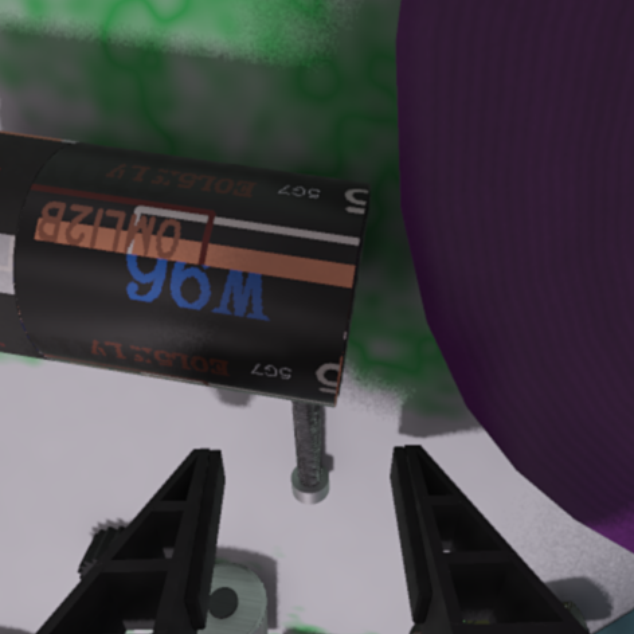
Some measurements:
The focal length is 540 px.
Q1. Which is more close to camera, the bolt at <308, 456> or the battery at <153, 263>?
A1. The battery

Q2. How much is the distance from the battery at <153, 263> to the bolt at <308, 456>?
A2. 6.8 centimetres

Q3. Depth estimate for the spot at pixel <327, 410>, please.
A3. 12.1 centimetres

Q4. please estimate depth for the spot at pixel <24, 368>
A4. 12.8 centimetres

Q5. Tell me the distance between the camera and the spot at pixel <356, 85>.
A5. 7.8 centimetres

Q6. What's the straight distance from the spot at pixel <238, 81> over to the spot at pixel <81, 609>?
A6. 8.3 centimetres

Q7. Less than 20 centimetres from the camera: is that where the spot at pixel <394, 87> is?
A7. Yep

